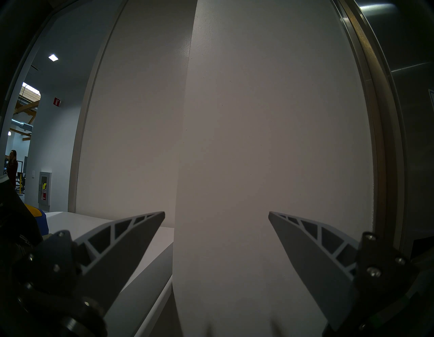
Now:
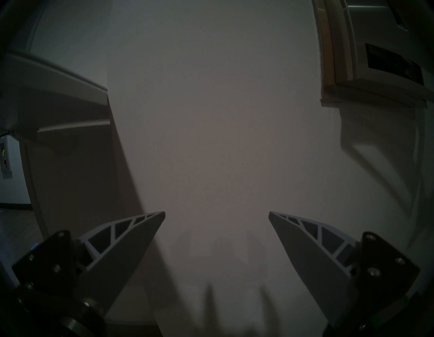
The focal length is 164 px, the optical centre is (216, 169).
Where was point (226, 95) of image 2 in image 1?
[279, 293]
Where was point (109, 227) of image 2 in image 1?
on the gripper
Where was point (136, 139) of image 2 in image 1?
[193, 321]
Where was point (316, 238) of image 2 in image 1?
on the gripper
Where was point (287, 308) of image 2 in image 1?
out of view
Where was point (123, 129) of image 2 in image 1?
[183, 312]
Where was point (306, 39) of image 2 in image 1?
[361, 227]
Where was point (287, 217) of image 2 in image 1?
on the gripper
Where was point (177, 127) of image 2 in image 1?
[230, 317]
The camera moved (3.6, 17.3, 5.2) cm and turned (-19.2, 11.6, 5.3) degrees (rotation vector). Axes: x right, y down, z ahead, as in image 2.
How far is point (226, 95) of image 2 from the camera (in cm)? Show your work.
Match in image 1: (279, 293)
Lens distortion: too large to triangulate
Depth ≈ 19.8 cm
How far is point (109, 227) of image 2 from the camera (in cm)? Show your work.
Match in image 1: it moves with the camera, so can't triangulate
Depth ≈ 7.6 cm
